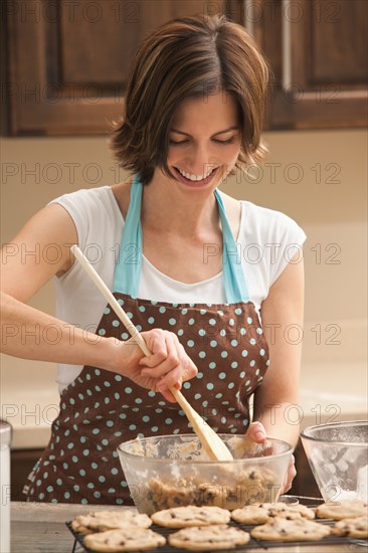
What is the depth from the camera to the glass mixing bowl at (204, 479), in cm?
190.1
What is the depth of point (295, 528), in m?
1.790
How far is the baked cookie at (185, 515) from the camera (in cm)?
183.1
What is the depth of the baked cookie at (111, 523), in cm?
181.2
